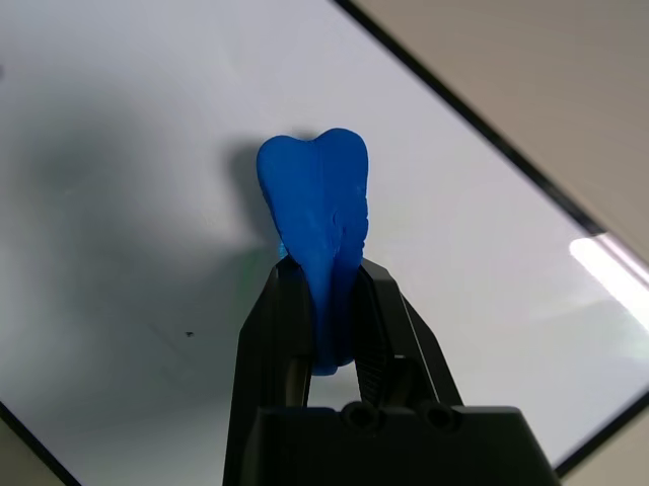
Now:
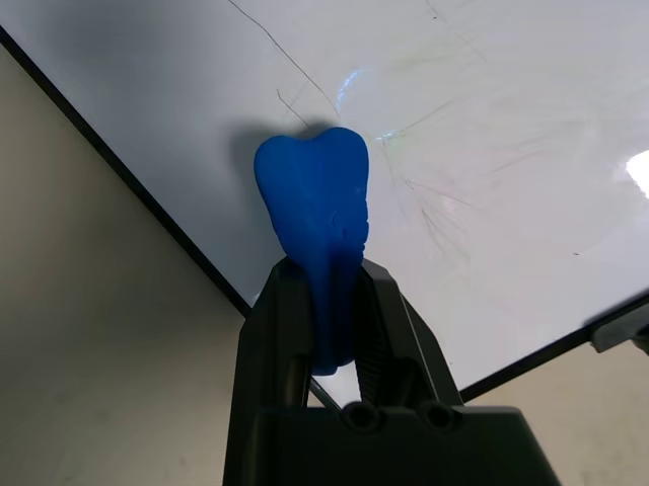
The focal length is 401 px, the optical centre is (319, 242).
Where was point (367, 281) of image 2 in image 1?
on the gripper
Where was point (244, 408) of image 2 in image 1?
on the gripper
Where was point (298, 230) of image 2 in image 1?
moved
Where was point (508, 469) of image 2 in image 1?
on the gripper
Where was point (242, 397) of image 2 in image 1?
on the gripper
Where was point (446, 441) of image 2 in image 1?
on the gripper
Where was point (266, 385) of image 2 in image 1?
on the gripper
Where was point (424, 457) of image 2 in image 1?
on the gripper
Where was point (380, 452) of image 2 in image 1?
on the gripper
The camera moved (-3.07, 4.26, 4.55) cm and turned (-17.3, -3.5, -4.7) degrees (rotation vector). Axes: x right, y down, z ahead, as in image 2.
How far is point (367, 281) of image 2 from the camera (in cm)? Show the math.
Same point in image 1: it moves with the camera, so can't triangulate
Estimated depth ≈ 11.2 cm
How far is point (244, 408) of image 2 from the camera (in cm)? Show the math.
Same point in image 1: it moves with the camera, so can't triangulate
Estimated depth ≈ 7.6 cm
